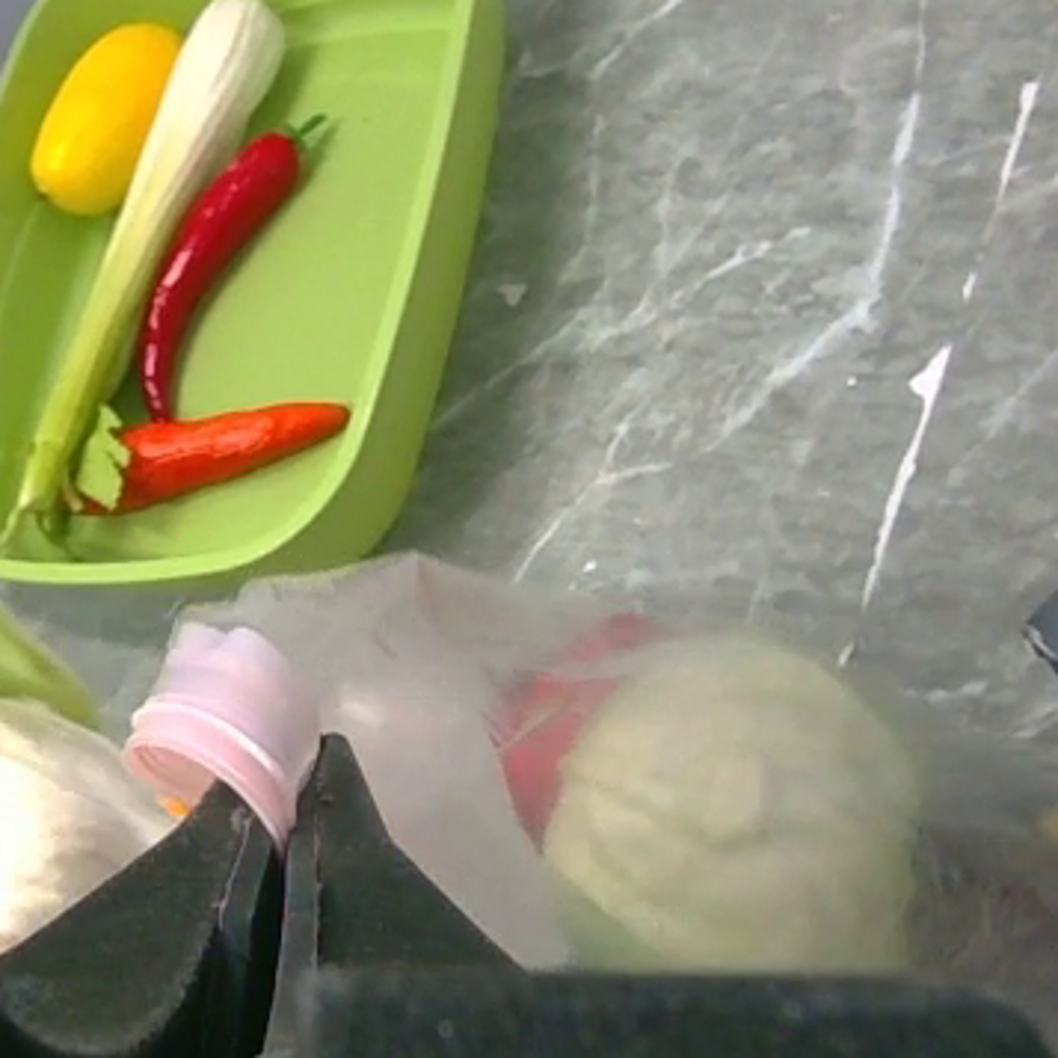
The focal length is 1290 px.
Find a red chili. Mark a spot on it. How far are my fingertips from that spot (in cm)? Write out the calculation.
Where the fingertips would meet: pixel (296, 757), depth ≈ 14.9 cm
Red chili: pixel (247, 188), depth ≈ 62.2 cm
Forward = object depth − fingertip depth = 62.2 − 14.9 = 47.3 cm
Right of the fingertips ≈ -4.2 cm
Down from the fingertips ≈ -21.6 cm
Total distance = √(forward² + right² + down²) = √(47.3² + (-4.2)² + (-21.6)²) = 52.2 cm
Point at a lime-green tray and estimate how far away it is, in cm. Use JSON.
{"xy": [327, 318], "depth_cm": 59.9}
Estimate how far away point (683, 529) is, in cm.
47.9
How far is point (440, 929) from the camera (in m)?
0.087
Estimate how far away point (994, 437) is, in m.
0.434
